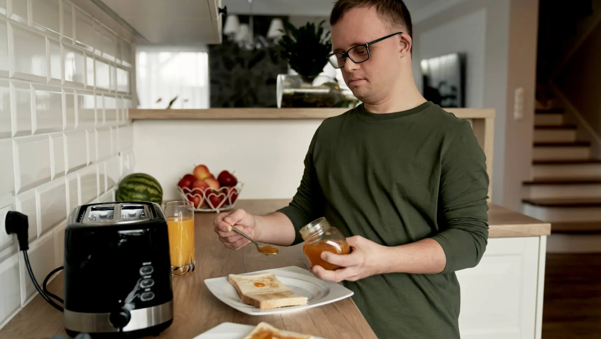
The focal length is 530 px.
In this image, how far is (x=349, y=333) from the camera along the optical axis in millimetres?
844

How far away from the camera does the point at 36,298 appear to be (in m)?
1.02

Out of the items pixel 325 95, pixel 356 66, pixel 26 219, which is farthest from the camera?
pixel 325 95

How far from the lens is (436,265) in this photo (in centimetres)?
104

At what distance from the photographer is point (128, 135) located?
2.04m

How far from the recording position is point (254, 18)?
24.7 feet

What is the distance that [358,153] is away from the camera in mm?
1252

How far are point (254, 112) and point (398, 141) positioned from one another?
98 cm

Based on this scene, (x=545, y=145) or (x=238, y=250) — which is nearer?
(x=238, y=250)

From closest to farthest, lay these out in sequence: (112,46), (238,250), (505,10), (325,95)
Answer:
(238,250), (112,46), (325,95), (505,10)

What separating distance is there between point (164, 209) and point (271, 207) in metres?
0.84

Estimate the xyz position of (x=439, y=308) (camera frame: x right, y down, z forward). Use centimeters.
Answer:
(31, 31, 118)

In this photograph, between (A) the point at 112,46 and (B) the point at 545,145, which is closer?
(A) the point at 112,46

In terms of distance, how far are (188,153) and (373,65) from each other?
4.02 ft

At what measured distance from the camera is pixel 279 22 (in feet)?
22.1

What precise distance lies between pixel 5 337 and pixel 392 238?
2.53 feet

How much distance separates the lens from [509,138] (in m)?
5.02

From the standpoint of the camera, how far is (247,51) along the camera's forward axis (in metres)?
7.56

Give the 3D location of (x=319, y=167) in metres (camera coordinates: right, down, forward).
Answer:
(0.05, 0.00, 1.33)

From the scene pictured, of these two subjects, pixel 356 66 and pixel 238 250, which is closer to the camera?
pixel 356 66

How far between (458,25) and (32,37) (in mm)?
5741

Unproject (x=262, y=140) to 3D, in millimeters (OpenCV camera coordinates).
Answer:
(-161, -121, 2199)

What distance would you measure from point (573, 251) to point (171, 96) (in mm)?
5432
